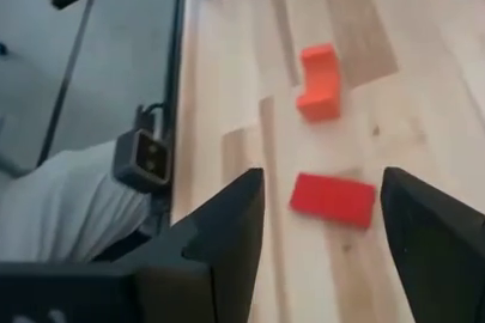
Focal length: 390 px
Drag the red block @ (333, 199) horizontally toward the nearest side edge of the frame. Which of its sides is at the back, left or right? -> left
Which side of the photo, bottom or top, should a crop start from so that the orange arch block @ (317, 81) disappears before the red block @ (333, 199)? -> top
